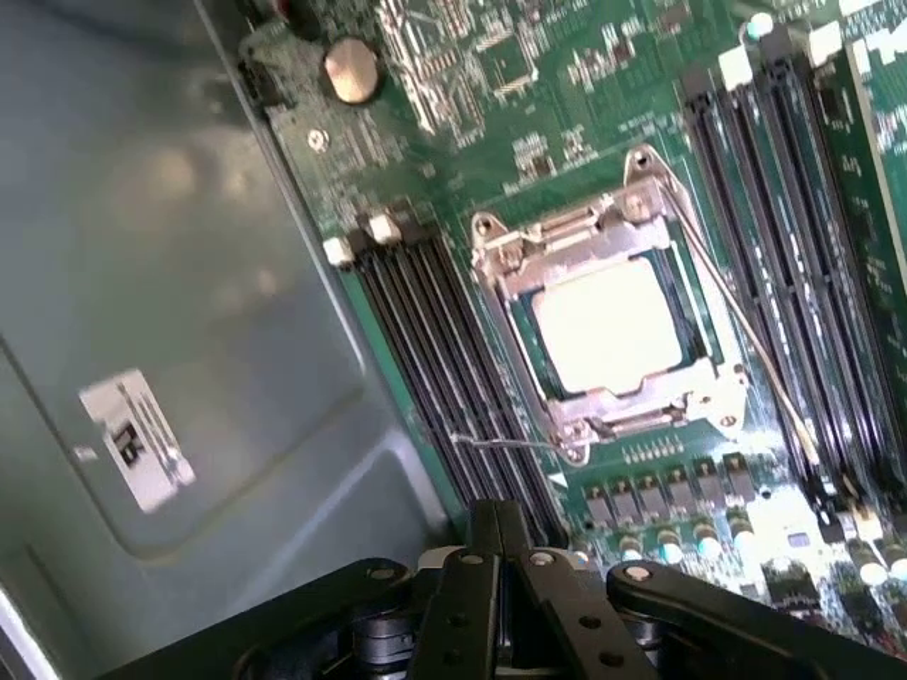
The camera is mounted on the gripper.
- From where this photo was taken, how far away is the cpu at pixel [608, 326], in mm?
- 189 mm from the camera.
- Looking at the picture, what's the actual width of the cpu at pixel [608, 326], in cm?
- Approximately 4 cm.
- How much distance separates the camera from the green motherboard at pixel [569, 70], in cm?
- I'd say 18 cm.
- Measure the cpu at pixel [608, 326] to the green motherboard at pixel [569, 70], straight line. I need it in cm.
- About 8 cm, straight-line.
